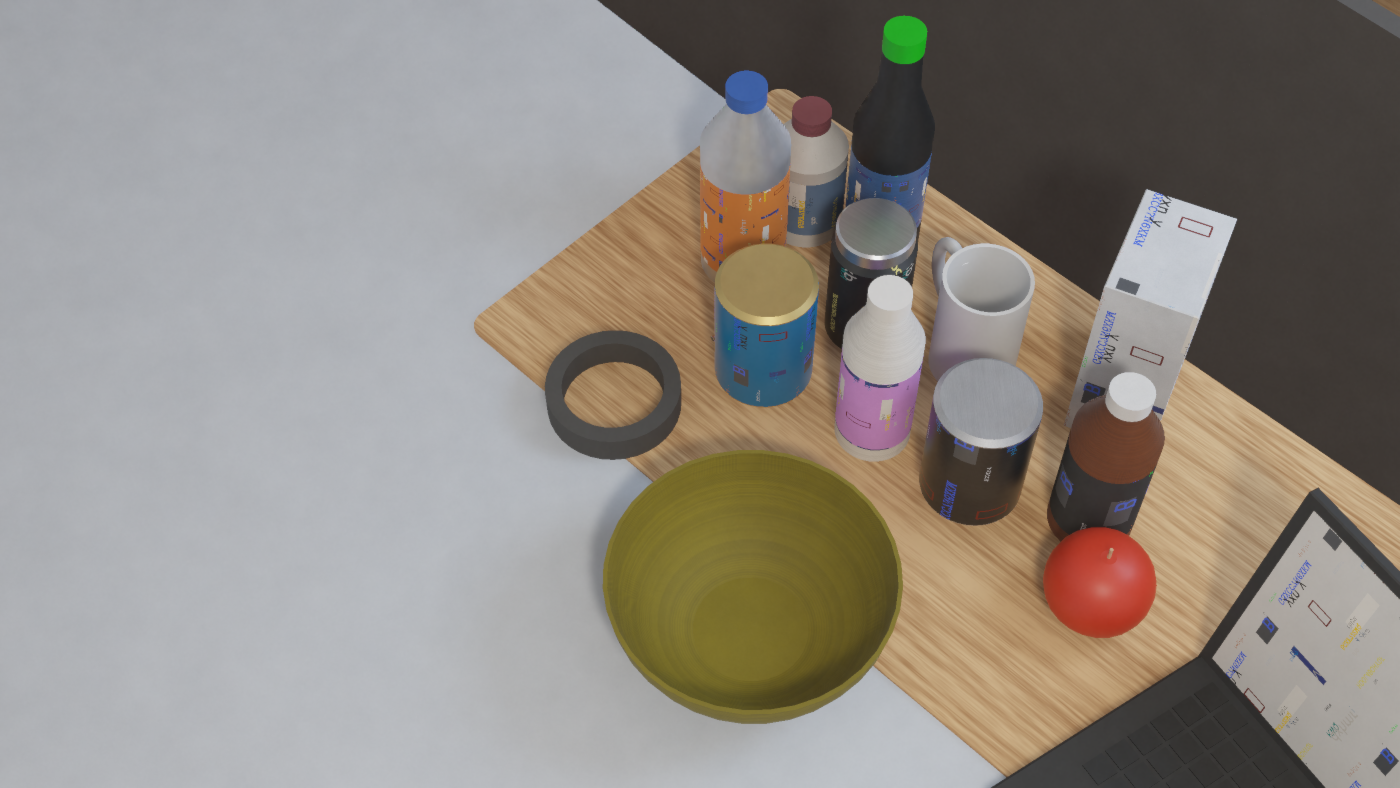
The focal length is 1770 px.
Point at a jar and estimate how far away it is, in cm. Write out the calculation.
Location: (866, 256)
Opposite edges: (829, 270), (913, 277)
Size in the image = √((913 − 829)² + (277 − 270)²) = 84 px
True size ≈ 6.0 cm
Distance = focal length × true size / size in the image = 1770 × 6.0 / 84 = 126.4 cm
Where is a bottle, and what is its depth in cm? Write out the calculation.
Location: (743, 173)
Opposite edges: (700, 176), (789, 176)
Size in the image = 789 − 700 = 89 px
True size ≈ 6.5 cm
Distance = focal length × true size / size in the image = 1770 × 6.5 / 89 = 129.3 cm
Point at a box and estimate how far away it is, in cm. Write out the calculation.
Location: (1153, 298)
Opposite edges: (1099, 303), (1192, 337)
Size in the image = √((1192 − 1099)² + (337 − 303)²) = 99 px
True size ≈ 6.5 cm
Distance = focal length × true size / size in the image = 1770 × 6.5 / 99 = 116.2 cm
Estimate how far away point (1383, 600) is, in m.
1.031
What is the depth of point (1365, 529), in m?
1.260
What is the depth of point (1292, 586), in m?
1.092
